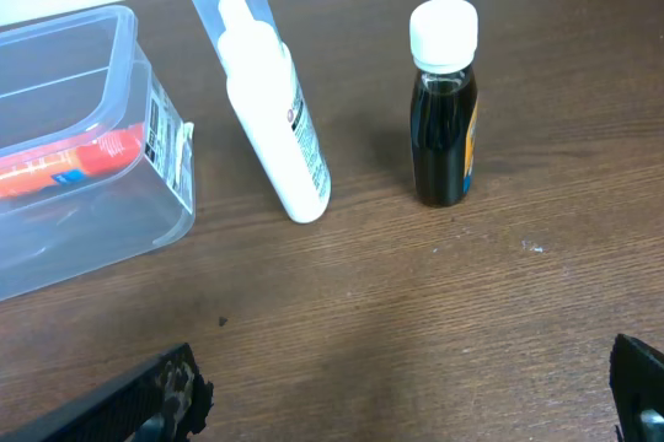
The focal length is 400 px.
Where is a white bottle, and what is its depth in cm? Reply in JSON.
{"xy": [263, 87], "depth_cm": 18.3}
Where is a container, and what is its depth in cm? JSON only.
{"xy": [97, 183], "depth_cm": 20.3}
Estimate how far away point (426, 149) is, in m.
0.214
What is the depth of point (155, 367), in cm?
7.8
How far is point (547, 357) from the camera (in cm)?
19.1
